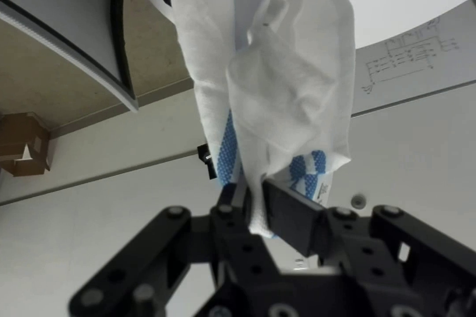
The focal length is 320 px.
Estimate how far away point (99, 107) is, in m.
2.448
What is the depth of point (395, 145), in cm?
130.2
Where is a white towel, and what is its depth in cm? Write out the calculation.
Location: (273, 79)
Edge pixels: (200, 118), (349, 118)
Size in the image = 349 - 200 = 149 px
Physical size ≈ 7.3 cm
Depth = focal length · physical size / size in the image = 320 · 7.3 / 149 = 15.7 cm
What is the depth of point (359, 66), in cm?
148.0
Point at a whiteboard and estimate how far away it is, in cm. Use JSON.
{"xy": [418, 63], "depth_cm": 136.6}
